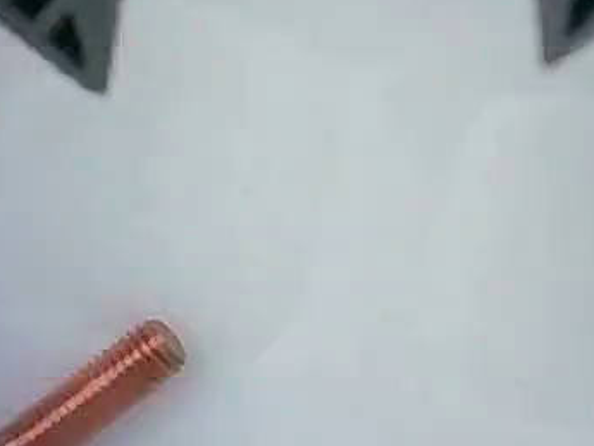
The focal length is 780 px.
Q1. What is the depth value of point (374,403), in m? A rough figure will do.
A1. 0.24

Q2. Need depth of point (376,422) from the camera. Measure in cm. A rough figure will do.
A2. 24

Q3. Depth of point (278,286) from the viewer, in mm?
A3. 248

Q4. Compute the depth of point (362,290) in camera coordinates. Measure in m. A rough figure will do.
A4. 0.25

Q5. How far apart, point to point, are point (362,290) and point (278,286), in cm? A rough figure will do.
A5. 3

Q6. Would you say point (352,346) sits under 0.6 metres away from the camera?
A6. Yes.

